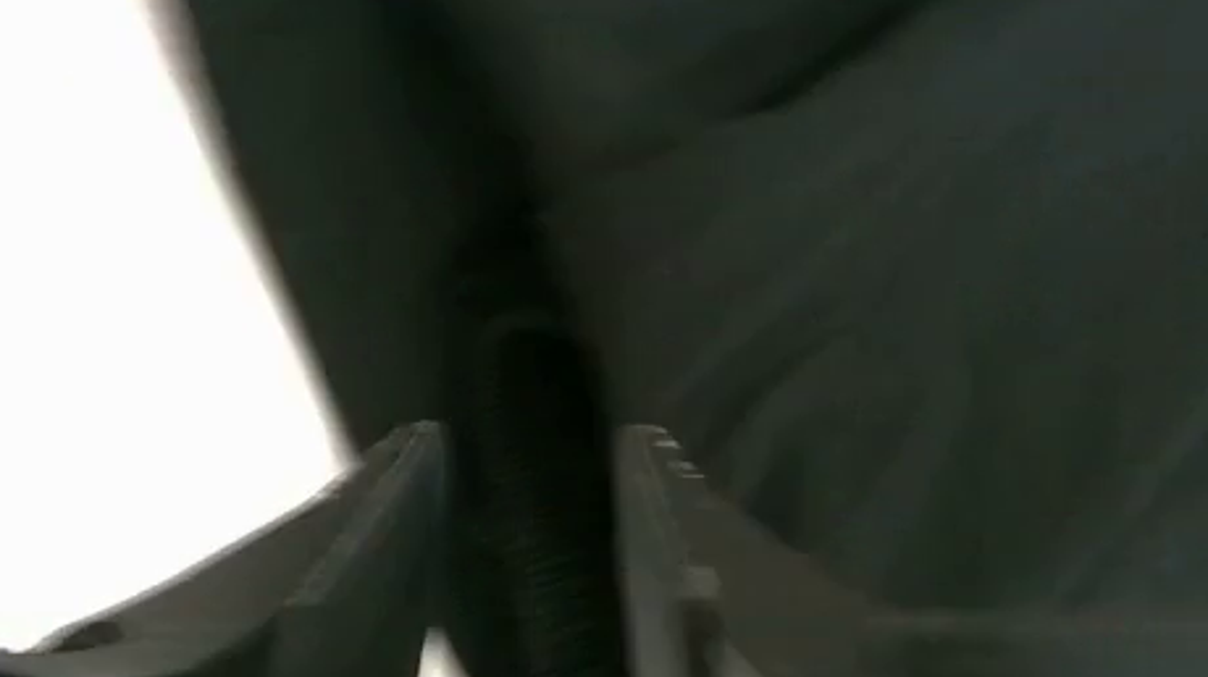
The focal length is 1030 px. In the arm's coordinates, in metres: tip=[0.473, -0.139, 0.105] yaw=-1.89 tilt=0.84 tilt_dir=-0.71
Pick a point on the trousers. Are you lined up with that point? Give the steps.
Trousers: at (920, 219)
Going straight down, the gripper lands at: (401, 378)
Gap right in the picture: about 0.141 m
Gap up in the picture: about 0.033 m
Picture right, in the arm's axes = (cos(yaw), sin(yaw)) = (cos(-1.89), sin(-1.89)) = (-0.314, -0.949)
Picture up, in the arm's axes = (-sin(yaw), cos(yaw)) = (0.949, -0.314)
Move = gap right * picture right + gap up * picture up = 0.141 * (-0.314, -0.949) + 0.033 * (0.949, -0.314) = (-0.013, -0.144) m
Goal = tip + move = (0.473, -0.139) + (-0.013, -0.144) = (0.460, -0.283) m
Length of the move = sqrt((-0.013)^2 + (-0.144)^2) = 0.145 m
Lined up (within 0.02 m)? 0.145 >= 0.02, so no
